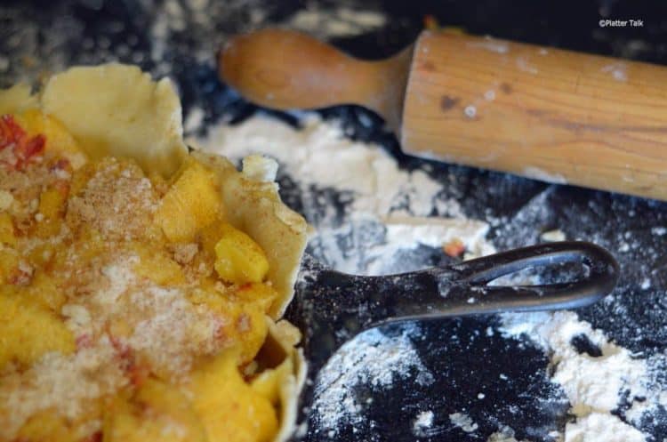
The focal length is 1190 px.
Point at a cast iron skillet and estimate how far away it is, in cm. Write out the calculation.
Position in the image: (436, 297)
Edge pixels: (292, 321), (617, 265)
Apparent span = sqrt((617 - 292)**2 + (321 - 265)**2) = 330 px
Actual span ~ 12.5 cm
Depth = focal length * actual span / apparent span = 1190 * 12.5 / 330 = 45.1 cm
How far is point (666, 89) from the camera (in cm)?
50.9
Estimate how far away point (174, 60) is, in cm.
60.8
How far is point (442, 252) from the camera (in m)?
0.522
